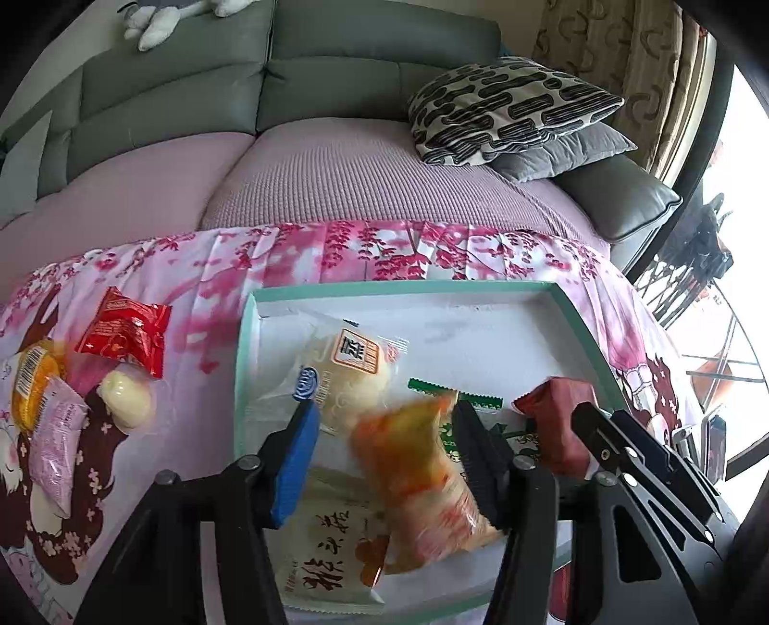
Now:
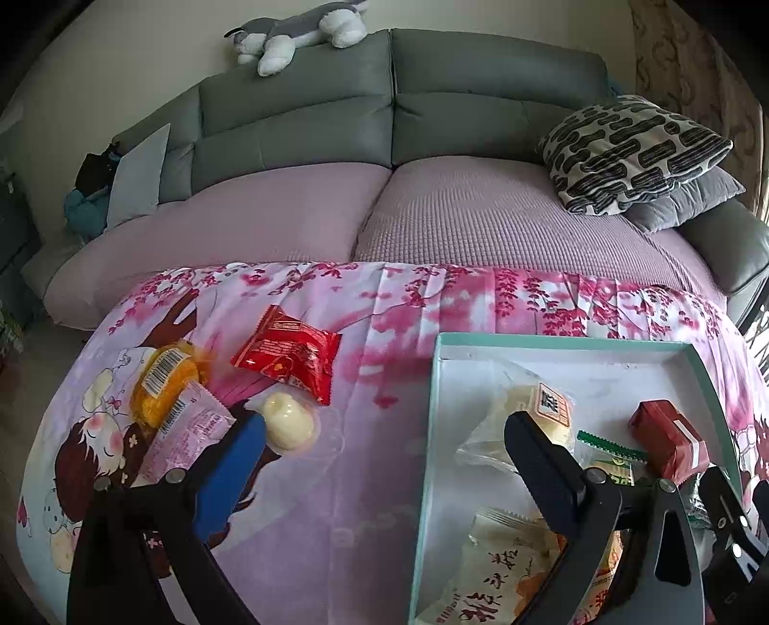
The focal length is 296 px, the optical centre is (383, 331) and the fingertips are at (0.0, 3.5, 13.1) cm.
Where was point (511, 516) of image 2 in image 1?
[334, 473]
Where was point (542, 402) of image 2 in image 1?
[341, 349]
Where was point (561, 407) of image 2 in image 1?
[368, 353]
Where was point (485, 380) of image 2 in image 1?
[301, 333]
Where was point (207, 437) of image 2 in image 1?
[68, 428]
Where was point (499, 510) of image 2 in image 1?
[321, 469]
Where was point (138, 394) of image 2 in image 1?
[15, 399]
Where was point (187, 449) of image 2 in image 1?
[55, 443]
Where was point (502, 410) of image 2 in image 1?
[298, 361]
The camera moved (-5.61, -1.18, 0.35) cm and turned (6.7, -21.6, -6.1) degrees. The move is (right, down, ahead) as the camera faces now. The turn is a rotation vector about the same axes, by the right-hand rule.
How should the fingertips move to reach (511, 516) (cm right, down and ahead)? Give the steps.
Same point in image 1: (334, 473)
Lens distortion: too large to triangulate
Depth ≈ 13.7 cm
Right of the camera ≈ 7.5 cm
Down from the camera ≈ 10.9 cm
From the fingertips = (right, down, depth) - fingertips = (7.5, 10.9, 13.7) - (0.0, 3.5, 13.1) = (7.5, 7.4, 0.6) cm
Would closing now pinch that exact spot? no
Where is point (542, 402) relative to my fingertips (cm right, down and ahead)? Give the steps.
Same point in image 1: (341, 349)
Lens distortion: too large to triangulate
Depth ≈ 15.0 cm
Right of the camera ≈ 9.2 cm
Down from the camera ≈ 4.1 cm
From the fingertips = (right, down, depth) - fingertips = (9.2, 4.1, 15.0) - (0.0, 3.5, 13.1) = (9.2, 0.6, 1.9) cm
Would closing now pinch that exact spot? no
